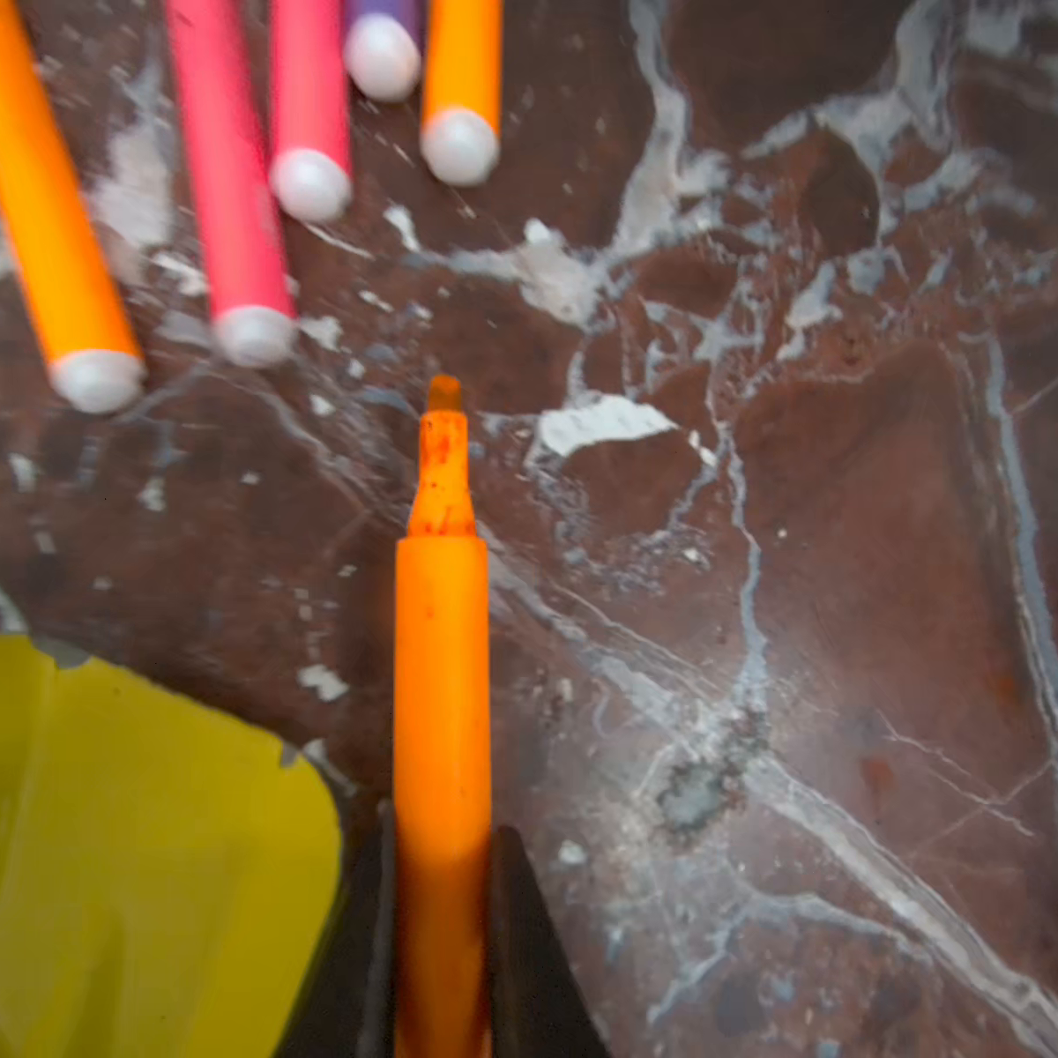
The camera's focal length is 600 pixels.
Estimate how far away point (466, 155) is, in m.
0.122
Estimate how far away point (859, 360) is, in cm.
12.6
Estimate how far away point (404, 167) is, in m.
0.132
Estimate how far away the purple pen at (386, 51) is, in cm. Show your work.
Actual size ≈ 1.6 cm
Edges: (344, 51), (420, 51)
Size in the image = 420 - 344 = 76 px
Distance = focal length × actual size / size in the image = 600 × 1.6 / 76 = 12.6 cm
